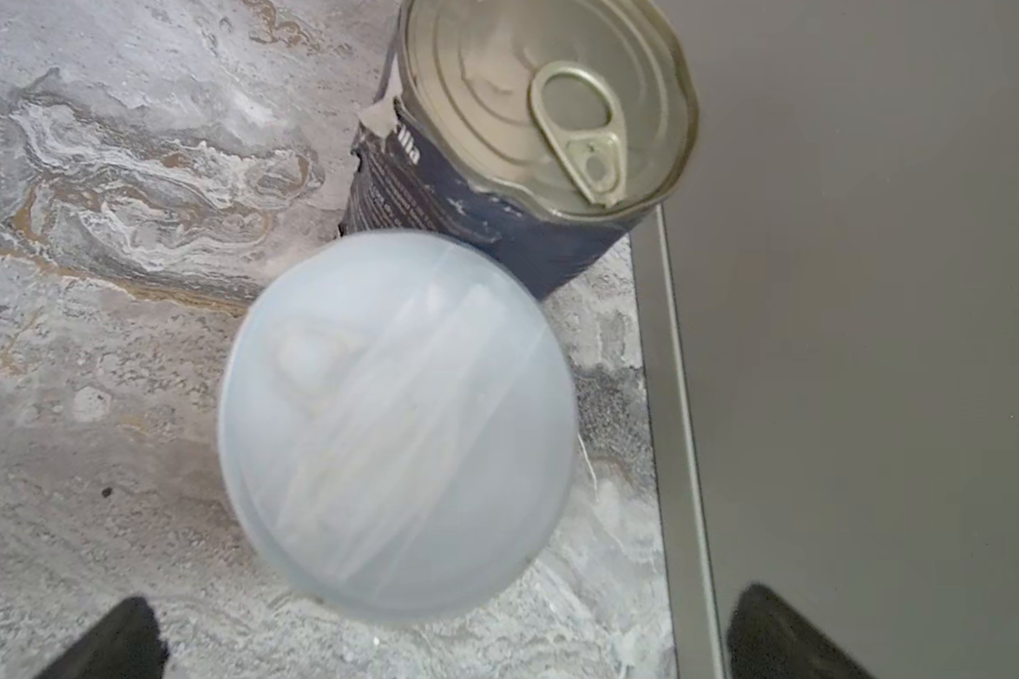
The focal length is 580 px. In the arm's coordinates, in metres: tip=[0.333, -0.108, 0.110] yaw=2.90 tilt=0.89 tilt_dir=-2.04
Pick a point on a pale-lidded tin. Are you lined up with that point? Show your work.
Pale-lidded tin: pixel (526, 132)
Spot straight below the gripper: (418, 621)
Error right in the picture ≈ 0.017 m
Error up in the picture ≈ 0.089 m
Picture right, in the arm's axes = (cos(yaw), sin(yaw)) = (cos(2.90), sin(2.90)) = (-0.971, 0.239)
Picture up, in the arm's axes = (-sin(yaw), cos(yaw)) = (-0.239, -0.971)
Move = error right × picture right + error up × picture up = 0.017 × (-0.971, 0.239) + 0.089 × (-0.239, -0.971) = (-0.038, -0.082) m
New position = tip + move = (0.333, -0.108) + (-0.038, -0.082) = (0.295, -0.190) m
Length of the move = √((-0.038)² + (-0.082)²) = 0.090 m
Lined up (within 0.02 m)? 0.090 ≥ 0.02, so no
